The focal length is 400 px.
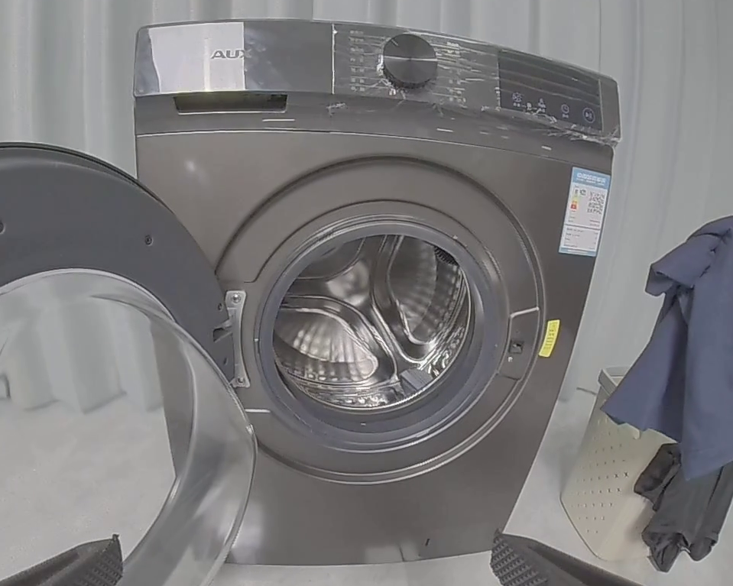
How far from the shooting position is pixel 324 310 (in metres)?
0.80

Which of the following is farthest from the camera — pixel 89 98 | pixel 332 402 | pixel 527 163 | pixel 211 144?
pixel 89 98

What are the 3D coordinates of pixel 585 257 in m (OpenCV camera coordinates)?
(0.303, -0.054, 0.524)

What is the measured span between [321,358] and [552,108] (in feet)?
1.97

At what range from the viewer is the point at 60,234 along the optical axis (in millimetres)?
212

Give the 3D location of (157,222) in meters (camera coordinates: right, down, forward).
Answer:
(-0.172, -0.062, 0.299)

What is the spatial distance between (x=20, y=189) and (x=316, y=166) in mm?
300

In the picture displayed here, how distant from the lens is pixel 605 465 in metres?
0.71

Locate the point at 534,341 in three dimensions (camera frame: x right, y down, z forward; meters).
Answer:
(0.242, 0.064, 0.553)

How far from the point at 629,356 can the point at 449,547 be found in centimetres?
118.0

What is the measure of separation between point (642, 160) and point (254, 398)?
1383 millimetres

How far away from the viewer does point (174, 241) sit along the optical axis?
12.71 inches

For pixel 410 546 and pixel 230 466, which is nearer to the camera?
pixel 230 466

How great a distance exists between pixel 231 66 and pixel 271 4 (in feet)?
2.02

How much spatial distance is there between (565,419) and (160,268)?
1342mm

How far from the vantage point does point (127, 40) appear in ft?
2.48

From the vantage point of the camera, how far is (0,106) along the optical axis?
2.289 feet

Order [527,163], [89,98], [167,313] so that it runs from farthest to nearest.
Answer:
1. [89,98]
2. [527,163]
3. [167,313]

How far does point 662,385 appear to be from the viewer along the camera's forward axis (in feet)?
1.40

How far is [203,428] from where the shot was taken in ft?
1.13

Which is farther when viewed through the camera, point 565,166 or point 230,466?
point 565,166

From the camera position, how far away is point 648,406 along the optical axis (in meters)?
0.43

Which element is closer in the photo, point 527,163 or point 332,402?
point 527,163
